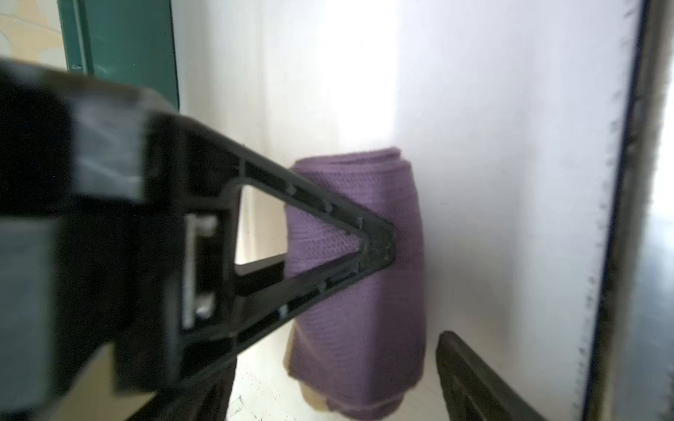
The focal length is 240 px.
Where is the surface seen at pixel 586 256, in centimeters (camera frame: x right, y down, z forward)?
(8.0, 1.4, 7.7)

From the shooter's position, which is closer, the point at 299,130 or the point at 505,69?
the point at 505,69

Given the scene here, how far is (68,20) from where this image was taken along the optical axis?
24.5 centimetres

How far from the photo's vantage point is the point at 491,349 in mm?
99

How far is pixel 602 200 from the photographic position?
7.3cm

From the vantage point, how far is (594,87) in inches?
2.79

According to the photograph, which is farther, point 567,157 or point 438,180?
point 438,180

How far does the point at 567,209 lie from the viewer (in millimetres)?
79

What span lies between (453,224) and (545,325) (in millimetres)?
44

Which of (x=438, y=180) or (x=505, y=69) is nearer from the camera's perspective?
(x=505, y=69)

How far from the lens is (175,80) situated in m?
0.300

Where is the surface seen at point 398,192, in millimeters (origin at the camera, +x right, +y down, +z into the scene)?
(25, -7, 97)

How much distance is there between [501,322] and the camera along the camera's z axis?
0.095 meters

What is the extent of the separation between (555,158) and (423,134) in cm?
4.5

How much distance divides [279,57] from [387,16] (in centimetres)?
8.2

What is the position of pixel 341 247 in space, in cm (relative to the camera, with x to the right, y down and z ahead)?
(0.2, 1.3, 9.2)

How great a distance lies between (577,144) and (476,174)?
2.9 cm

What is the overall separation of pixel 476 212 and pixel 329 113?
0.090 m

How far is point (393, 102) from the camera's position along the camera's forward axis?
0.112m

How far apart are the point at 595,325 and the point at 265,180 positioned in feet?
0.371

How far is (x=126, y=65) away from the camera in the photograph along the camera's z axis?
26.3cm
